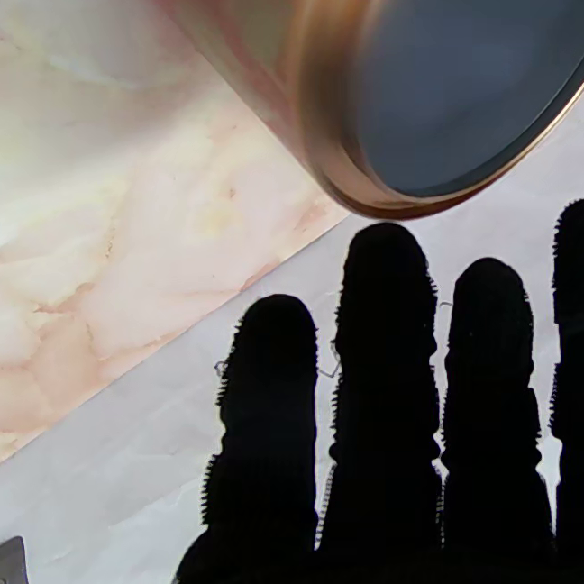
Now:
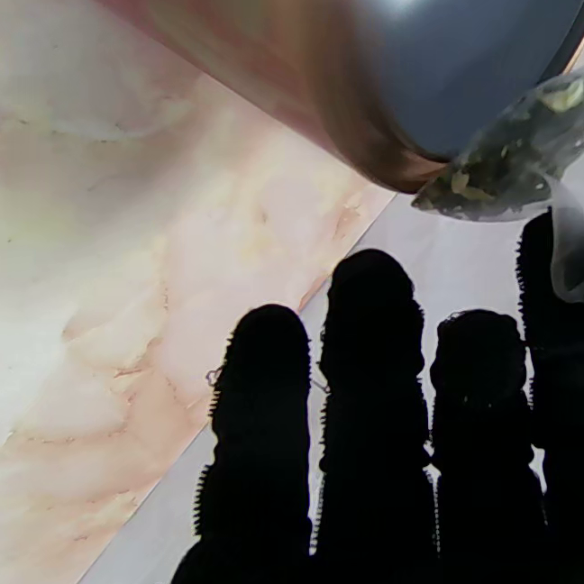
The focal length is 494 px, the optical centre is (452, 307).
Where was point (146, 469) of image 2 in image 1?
[38, 412]
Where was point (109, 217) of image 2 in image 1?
[76, 156]
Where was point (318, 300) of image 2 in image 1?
[267, 283]
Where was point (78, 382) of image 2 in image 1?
out of view
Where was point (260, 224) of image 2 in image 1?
[225, 199]
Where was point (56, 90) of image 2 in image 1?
[59, 25]
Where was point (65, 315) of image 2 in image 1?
[0, 239]
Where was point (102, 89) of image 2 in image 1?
[105, 36]
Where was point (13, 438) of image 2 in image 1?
out of view
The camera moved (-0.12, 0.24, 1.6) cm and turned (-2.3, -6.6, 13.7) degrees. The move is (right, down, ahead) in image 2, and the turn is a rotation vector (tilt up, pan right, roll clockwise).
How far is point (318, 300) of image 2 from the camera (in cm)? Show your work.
Same point in image 1: (267, 283)
Lens distortion: small
Corrected for the turn = (267, 283) rotated by (2.3, 6.6, -13.7) degrees = (326, 301)
Parallax in x = 326 - 318 = 8 px, too small to triangulate
Estimated depth ≈ 38.7 cm
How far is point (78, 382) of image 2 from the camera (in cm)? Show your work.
Same point in image 1: out of view, so can't triangulate
Estimated depth ≈ 26.4 cm
